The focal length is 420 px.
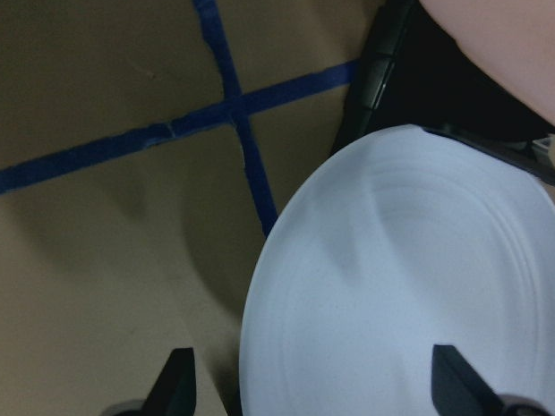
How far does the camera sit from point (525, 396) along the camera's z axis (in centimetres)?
22.7

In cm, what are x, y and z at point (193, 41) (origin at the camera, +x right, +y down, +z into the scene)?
(-3.6, -7.1, 17.9)

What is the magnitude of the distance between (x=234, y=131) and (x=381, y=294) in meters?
0.111

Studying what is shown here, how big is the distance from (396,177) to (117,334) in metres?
0.155

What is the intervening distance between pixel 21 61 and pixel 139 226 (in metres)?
0.081

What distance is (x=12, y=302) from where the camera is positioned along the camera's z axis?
0.605 feet

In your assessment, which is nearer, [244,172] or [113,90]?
[113,90]

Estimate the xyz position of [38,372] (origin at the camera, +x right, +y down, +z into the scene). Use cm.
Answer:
(-11.3, 7.8, 19.6)

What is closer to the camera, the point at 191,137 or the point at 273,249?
the point at 273,249

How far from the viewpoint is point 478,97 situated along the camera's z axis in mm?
200

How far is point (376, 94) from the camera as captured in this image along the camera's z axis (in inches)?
7.42

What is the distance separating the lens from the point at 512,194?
0.215 m

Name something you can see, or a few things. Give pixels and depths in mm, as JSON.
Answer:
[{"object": "blue plate", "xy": [410, 291], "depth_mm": 219}]

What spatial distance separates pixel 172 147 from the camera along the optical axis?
0.187 m

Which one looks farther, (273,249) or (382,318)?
(382,318)

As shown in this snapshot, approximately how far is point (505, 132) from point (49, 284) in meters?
0.232

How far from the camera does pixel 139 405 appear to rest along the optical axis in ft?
0.702

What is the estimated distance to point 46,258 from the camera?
184 millimetres
